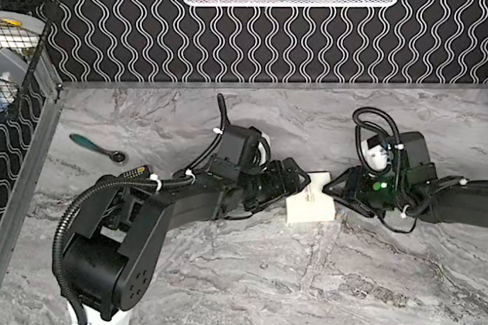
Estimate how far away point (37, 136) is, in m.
1.20
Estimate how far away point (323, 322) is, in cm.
88.3
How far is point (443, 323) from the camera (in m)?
0.89
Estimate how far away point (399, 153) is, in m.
0.83
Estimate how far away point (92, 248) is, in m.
0.55
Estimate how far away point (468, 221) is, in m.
0.68
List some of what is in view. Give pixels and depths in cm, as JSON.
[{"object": "cream drawer jewelry box", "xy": [313, 205], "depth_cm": 99.4}]
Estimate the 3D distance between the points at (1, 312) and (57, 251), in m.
0.50
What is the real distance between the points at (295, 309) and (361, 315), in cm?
11.3
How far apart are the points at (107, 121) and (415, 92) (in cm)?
71.6
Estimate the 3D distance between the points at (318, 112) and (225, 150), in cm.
40.8
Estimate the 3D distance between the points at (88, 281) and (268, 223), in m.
0.49
